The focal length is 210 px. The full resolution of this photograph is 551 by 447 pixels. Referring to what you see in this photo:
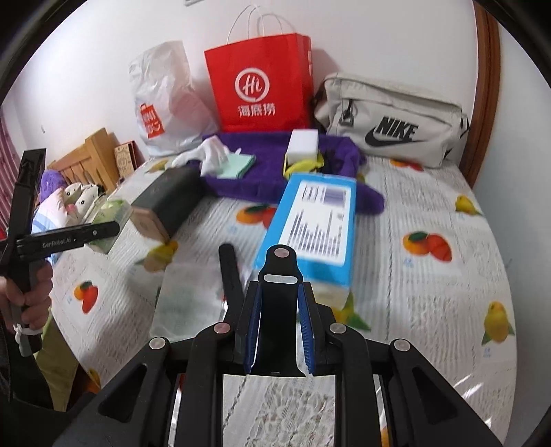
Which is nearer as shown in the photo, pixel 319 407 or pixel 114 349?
pixel 319 407

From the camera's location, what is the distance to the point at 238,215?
0.32m

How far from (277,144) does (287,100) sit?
107mm

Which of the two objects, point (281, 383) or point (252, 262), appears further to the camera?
point (252, 262)

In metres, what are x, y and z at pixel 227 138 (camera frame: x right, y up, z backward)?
(-0.131, 0.238, -0.483)

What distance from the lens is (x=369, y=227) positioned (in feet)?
0.92

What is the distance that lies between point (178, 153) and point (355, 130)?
469 mm

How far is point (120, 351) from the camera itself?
17.8 centimetres

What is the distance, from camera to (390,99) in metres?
0.33

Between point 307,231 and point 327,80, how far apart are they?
1.248 ft

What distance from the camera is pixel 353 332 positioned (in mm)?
74

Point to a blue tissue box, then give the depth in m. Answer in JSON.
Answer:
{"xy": [317, 220], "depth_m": 0.216}

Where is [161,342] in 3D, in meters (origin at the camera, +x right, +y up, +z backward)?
(-0.045, -0.042, -0.064)

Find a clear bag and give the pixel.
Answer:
[186, 309]

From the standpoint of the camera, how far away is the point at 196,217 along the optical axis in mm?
332

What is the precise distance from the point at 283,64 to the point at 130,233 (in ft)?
1.49

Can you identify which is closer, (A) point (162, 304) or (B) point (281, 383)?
(B) point (281, 383)

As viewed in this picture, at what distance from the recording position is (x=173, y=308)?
221 millimetres

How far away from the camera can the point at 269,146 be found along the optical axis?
46.5 cm
